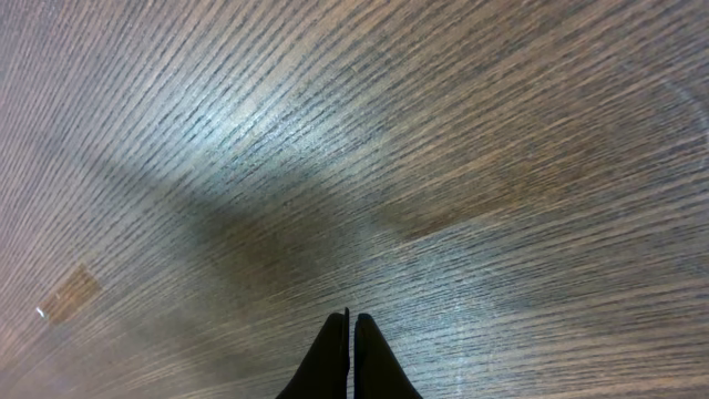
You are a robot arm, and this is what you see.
> Would you say pixel (170, 292) or pixel (484, 355) is farther from the camera?
Pixel (170, 292).
> Tell me the distance from the viewpoint to pixel (695, 246). I need it in mm. Roughly is fine.
80 mm.
> Is pixel (389, 125) less than 200 mm away from where the picture was taken?
Yes.
> At what distance from the camera does pixel (236, 83) appear in mm? Roughly is fine.
108 mm.
> Find the depth of pixel (497, 203). I need it in mm. Roughly is fine.
93 mm.
> Depth of pixel (524, 293) from the viewer in mm? Roughly is fine.
100 mm.
